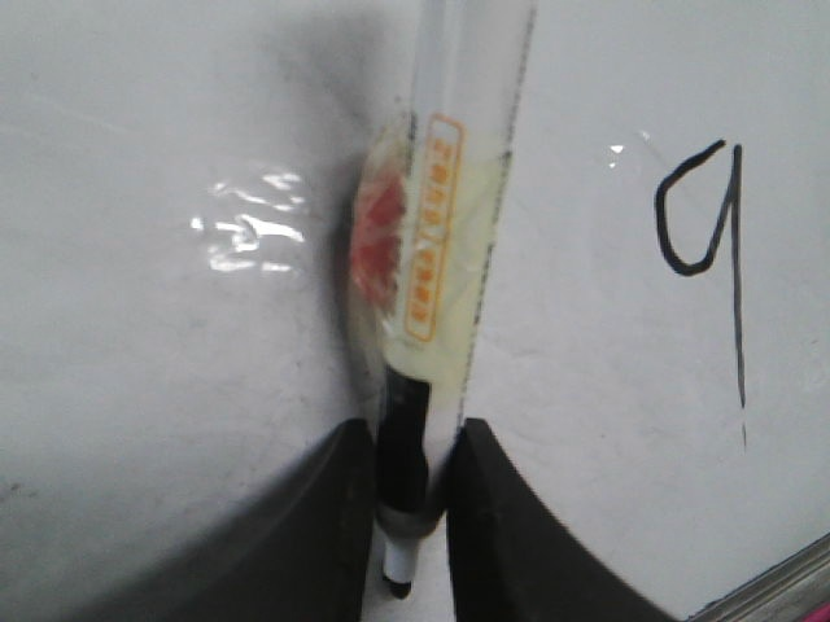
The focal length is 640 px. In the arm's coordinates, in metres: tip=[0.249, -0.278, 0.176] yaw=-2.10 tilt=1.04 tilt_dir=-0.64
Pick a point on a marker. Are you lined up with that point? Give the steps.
Marker: pixel (433, 298)
Where the gripper would land, going straight down: (413, 466)
Error right in the picture ≈ -0.007 m, after correcting for the viewing angle (in raw pixels, the point is right of the landing spot)
Error up in the picture ≈ 0.005 m
Picture right, in the arm's axes = (cos(yaw), sin(yaw)) = (cos(-2.10), sin(-2.10)) = (-0.505, -0.863)
Picture up, in the arm's axes = (-sin(yaw), cos(yaw)) = (0.863, -0.505)
Move = error right × picture right + error up × picture up = -0.007 × (-0.505, -0.863) + 0.005 × (0.863, -0.505) = (0.008, 0.004) m
Goal = tip + move = (0.249, -0.278) + (0.008, 0.004) = (0.257, -0.274) m
Distance to move = √(0.008² + 0.004²) = 0.009 m
Lined up (within 0.02 m)? 0.009 < 0.02, so yes
